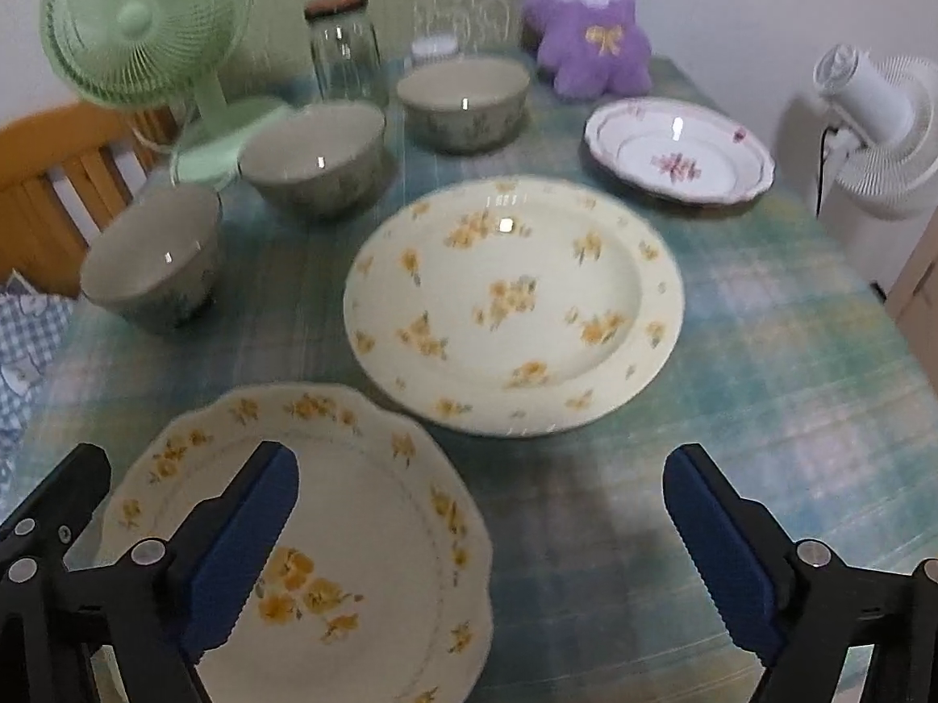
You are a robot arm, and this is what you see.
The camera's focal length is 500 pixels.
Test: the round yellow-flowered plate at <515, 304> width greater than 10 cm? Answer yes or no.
yes
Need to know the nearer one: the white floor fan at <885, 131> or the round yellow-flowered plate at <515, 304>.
The round yellow-flowered plate, it seems.
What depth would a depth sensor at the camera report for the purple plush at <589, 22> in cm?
The camera is 47.2 cm from the purple plush at <589, 22>.
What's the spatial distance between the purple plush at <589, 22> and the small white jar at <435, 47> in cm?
Just about 17.2 cm.
